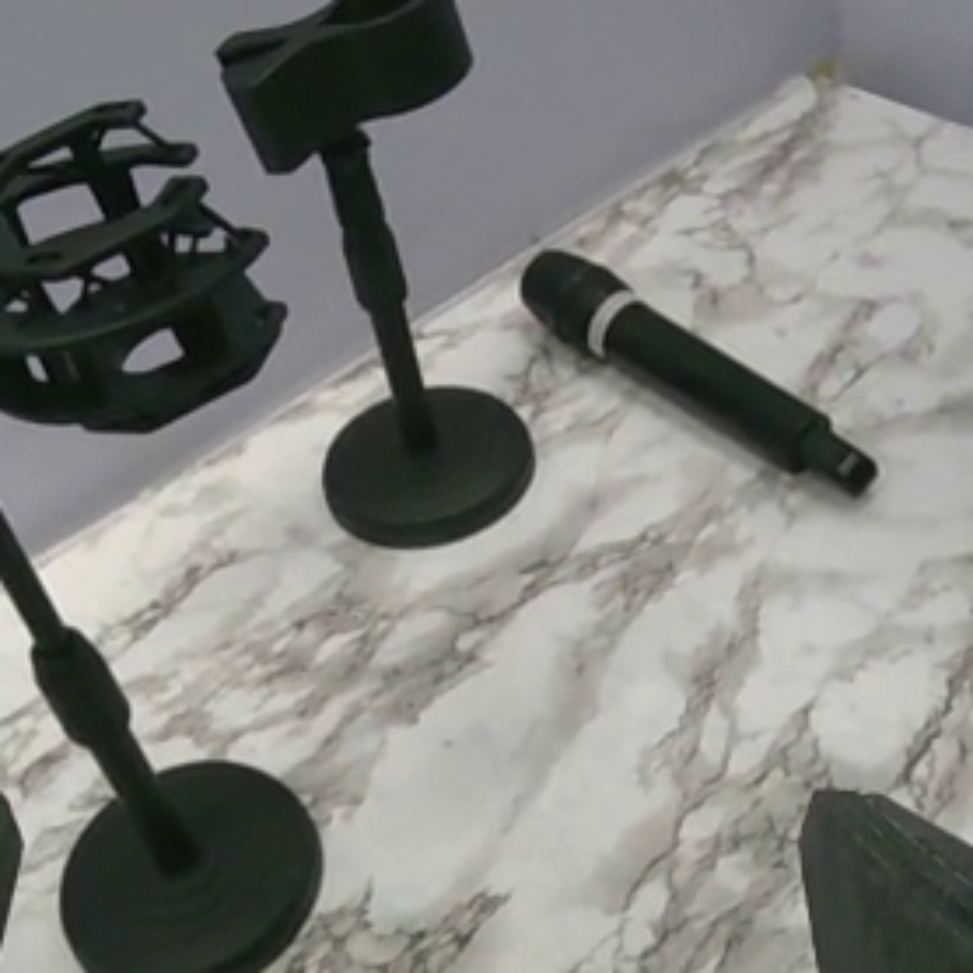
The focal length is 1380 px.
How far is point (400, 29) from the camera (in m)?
0.531
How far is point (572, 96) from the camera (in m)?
0.807
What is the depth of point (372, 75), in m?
0.541
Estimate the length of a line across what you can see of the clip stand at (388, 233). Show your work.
Physical size ≈ 24.7 cm
Opposite edges: (332, 4), (463, 537)
Apparent size = √((463 - 332)² + (537 - 4)²) = 549 px
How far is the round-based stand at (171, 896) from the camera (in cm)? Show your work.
Physical size ≈ 10.5 cm
Opposite edges: (78, 954), (305, 815)
Apparent size = √((305 - 78)² + (954 - 815)²) = 266 px
Distance from the camera = focal length · physical size / apparent size = 1380 · 10.5 / 266 = 54.5 cm
